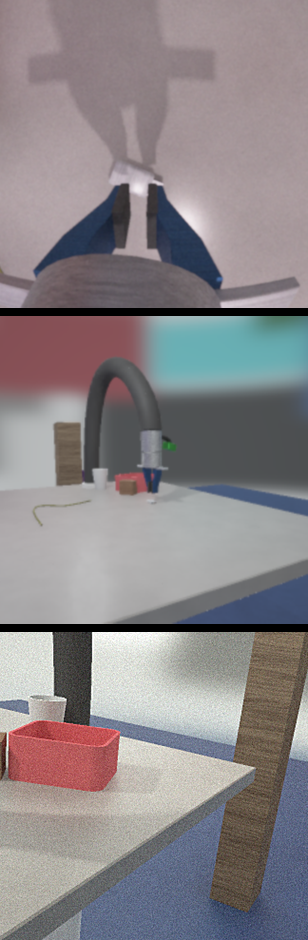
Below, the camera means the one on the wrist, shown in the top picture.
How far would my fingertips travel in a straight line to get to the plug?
About 1.2 in straight-line.
